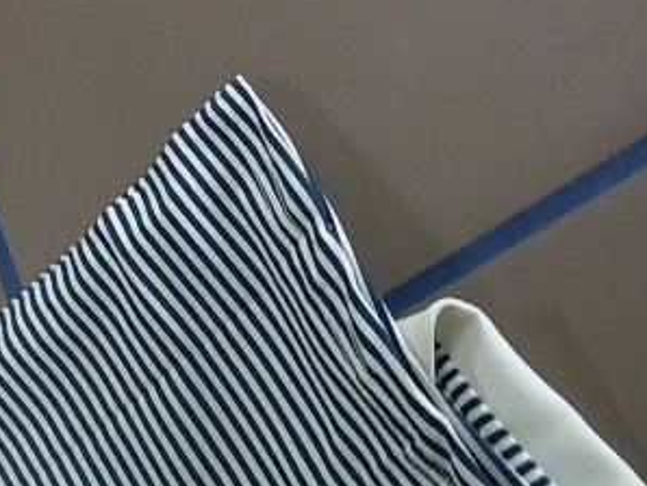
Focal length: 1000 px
Let me know the depth of the point at [216, 296]. [cm] Just the number.
=> 39.6
Let me know the depth of the point at [309, 428]. [cm] Just the number.
=> 36.6
Let me know the depth of the point at [443, 465]. [cm] Just the number.
=> 33.0
Let me know the depth of the point at [370, 64]. [cm] Just the number.
=> 39.8
